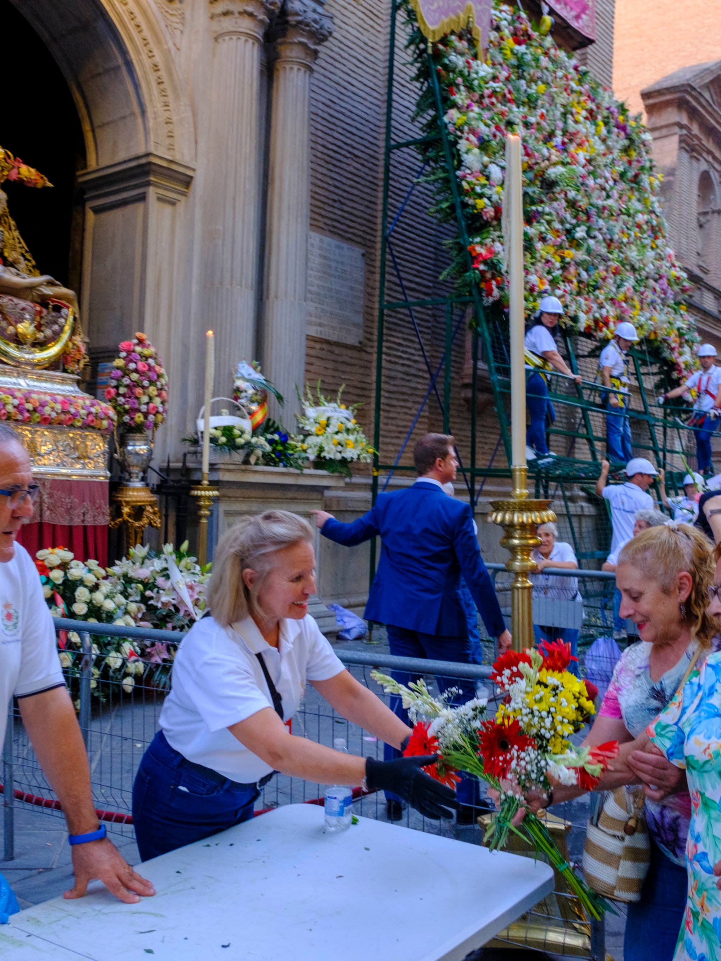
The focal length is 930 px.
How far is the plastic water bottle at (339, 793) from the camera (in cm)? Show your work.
Opposite edges: (338, 738), (338, 832)
Actual size ≈ 25.8 cm
Size in the image = 832 - 738 = 94 px
Distance from the camera = focal length × actual size / size in the image = 930 × 25.8 / 94 = 255.3 cm
